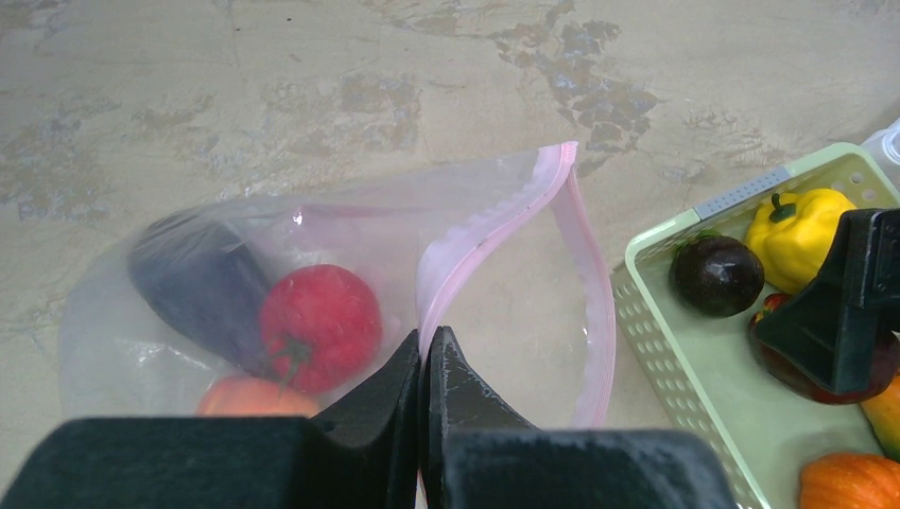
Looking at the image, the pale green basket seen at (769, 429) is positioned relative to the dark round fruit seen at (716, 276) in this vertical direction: down.
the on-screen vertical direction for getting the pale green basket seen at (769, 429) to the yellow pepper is up
